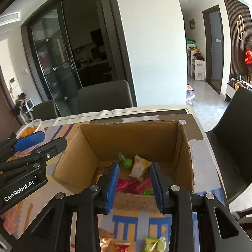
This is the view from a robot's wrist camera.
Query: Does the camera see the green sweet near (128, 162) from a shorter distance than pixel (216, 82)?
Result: Yes
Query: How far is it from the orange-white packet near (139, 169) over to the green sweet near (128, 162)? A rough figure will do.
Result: 4 centimeters
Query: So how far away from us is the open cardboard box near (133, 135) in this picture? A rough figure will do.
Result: 26 centimeters
